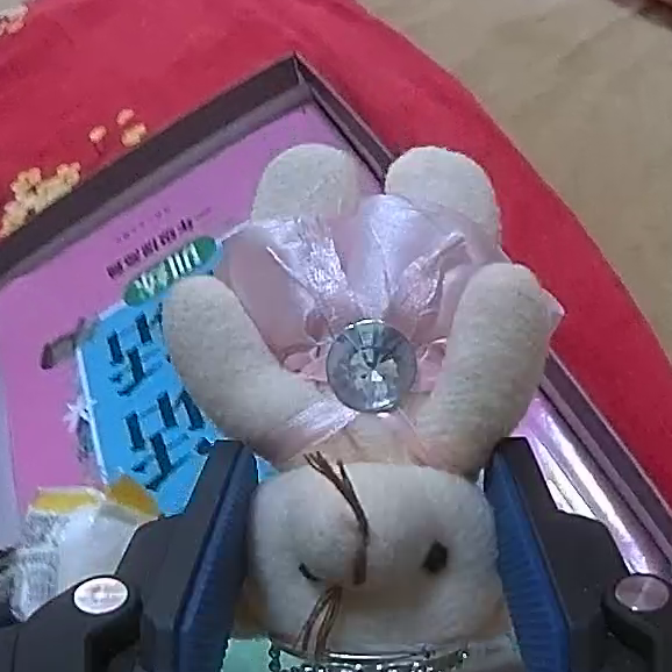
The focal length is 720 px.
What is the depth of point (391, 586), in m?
0.10
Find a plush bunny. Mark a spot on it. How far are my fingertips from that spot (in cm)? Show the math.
Where the fingertips would meet: pixel (380, 470), depth ≈ 12.9 cm
Plush bunny: pixel (371, 534), depth ≈ 9.7 cm
Forward = object depth − fingertip depth = 9.7 − 12.9 = -3.2 cm
Right of the fingertips ≈ -0.1 cm
Down from the fingertips ≈ 0.0 cm
Total distance = √(forward² + right² + down²) = √((-3.2)² + (-0.1)² + 0.0²) = 3.2 cm
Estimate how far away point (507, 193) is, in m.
0.27
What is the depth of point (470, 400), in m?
0.11
